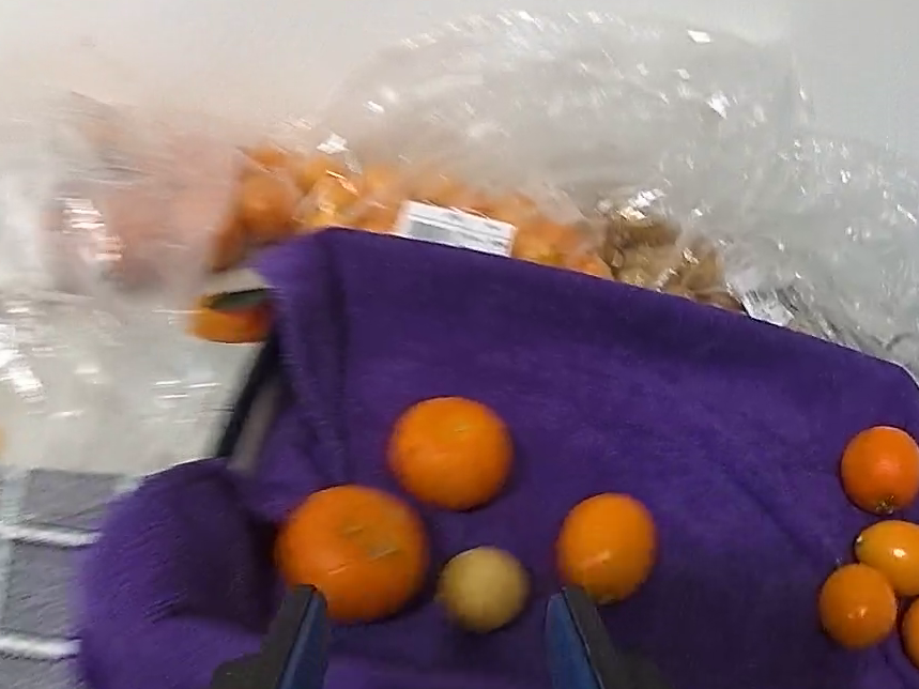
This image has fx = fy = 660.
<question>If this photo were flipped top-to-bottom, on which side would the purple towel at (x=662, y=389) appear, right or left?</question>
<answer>right</answer>
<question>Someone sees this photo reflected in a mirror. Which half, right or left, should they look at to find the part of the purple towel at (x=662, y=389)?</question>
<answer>left</answer>
